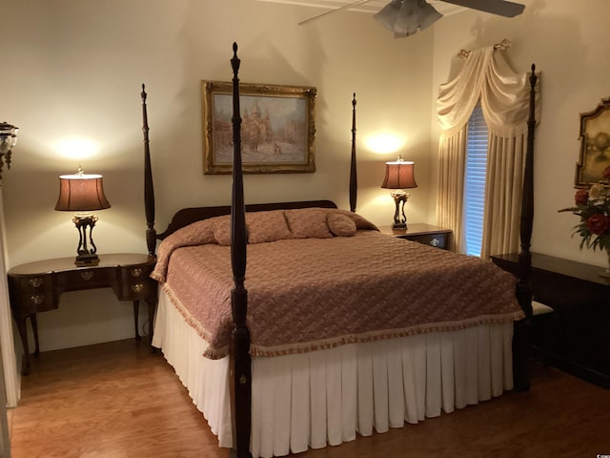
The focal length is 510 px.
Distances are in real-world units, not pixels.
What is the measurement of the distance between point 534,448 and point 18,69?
162 inches

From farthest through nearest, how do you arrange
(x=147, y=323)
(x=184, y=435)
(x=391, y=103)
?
(x=391, y=103) > (x=147, y=323) > (x=184, y=435)

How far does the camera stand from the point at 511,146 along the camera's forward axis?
4219mm

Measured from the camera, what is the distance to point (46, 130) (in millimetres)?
3787

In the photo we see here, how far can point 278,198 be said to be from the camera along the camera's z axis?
4.68 meters

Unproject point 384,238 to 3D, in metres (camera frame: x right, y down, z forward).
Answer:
(0.64, 0.07, 4.10)

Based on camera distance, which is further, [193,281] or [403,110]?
[403,110]

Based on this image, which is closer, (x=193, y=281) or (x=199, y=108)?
(x=193, y=281)

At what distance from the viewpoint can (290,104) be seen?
460 centimetres

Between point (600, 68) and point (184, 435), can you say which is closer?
point (184, 435)

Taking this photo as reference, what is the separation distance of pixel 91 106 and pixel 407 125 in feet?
9.84

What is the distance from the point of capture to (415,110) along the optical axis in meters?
5.23

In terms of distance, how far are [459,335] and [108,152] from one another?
294 centimetres

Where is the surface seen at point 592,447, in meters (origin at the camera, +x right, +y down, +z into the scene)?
(1.49, 1.13, 2.63)

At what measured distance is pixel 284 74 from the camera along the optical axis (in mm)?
4574

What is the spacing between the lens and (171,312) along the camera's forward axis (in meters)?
3.58

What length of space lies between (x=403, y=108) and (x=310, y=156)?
3.89 ft

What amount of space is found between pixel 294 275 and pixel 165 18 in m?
2.54

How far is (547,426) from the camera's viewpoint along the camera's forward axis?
9.24ft

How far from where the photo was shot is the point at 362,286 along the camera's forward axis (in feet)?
8.83

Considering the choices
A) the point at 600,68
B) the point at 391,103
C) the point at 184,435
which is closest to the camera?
the point at 184,435

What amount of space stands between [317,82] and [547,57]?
194 cm

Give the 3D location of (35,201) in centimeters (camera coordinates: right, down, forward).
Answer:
(-202, -20, 381)
